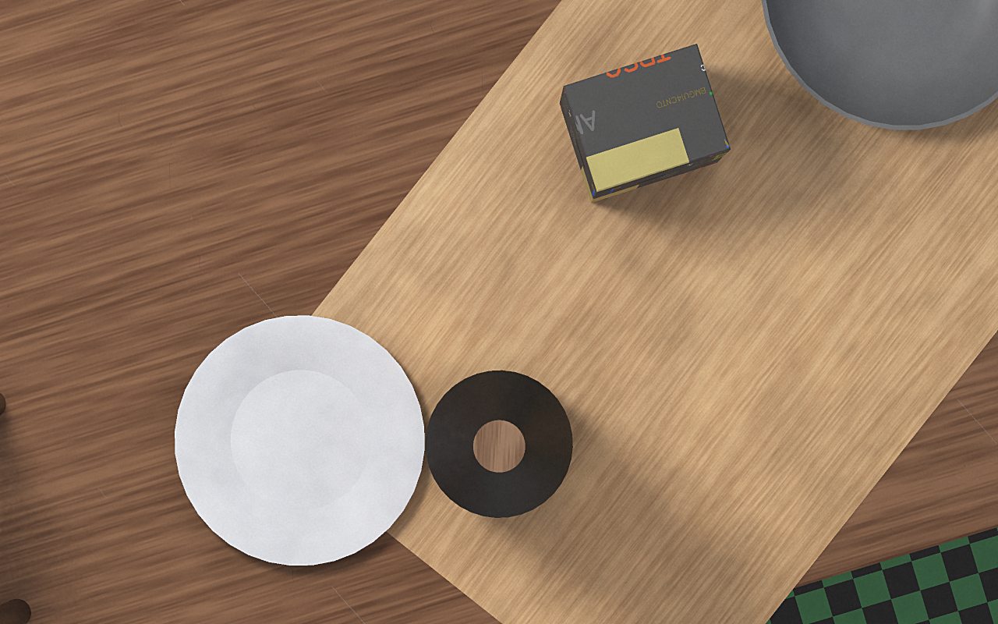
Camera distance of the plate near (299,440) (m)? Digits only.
2.61

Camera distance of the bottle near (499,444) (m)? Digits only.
2.30

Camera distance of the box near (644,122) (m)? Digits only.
2.46

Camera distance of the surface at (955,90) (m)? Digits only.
2.60

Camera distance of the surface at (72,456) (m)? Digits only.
2.62

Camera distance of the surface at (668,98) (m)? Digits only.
2.46

